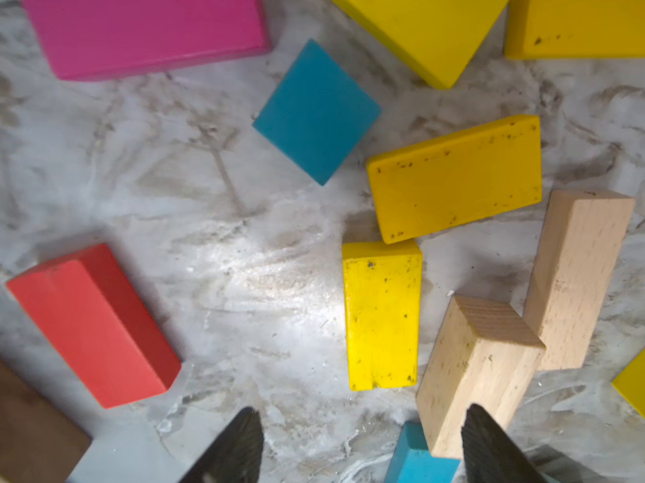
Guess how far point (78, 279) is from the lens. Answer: around 12.4 centimetres
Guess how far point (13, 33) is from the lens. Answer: around 11.1 centimetres
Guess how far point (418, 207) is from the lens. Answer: around 11.0 centimetres
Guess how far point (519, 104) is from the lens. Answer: around 10.8 centimetres
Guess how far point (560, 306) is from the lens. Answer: around 12.1 centimetres
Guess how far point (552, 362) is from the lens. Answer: around 13.1 centimetres
